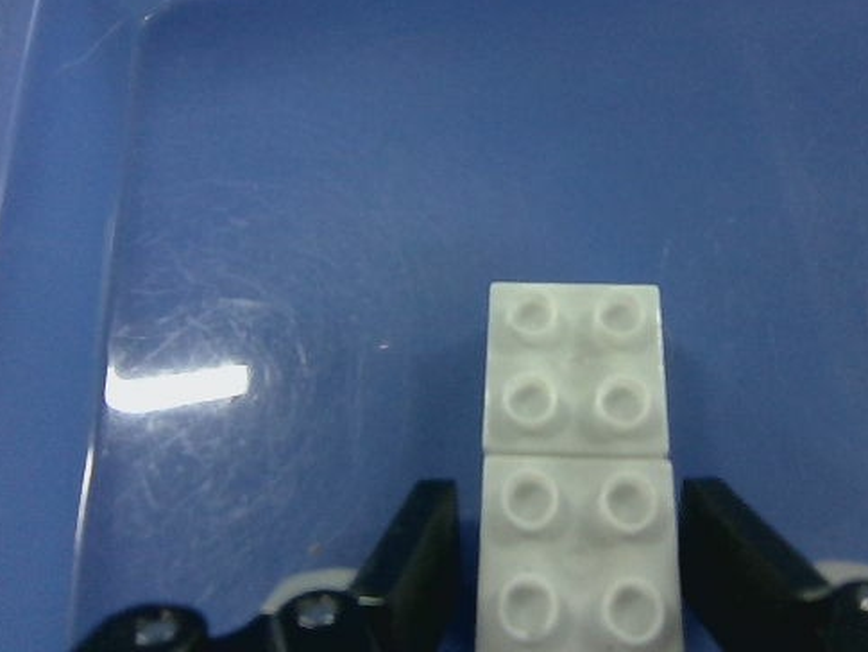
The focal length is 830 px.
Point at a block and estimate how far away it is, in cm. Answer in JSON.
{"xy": [577, 382], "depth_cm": 14.8}
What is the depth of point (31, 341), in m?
0.16
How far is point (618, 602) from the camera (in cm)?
12.7
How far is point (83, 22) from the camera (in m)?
0.21
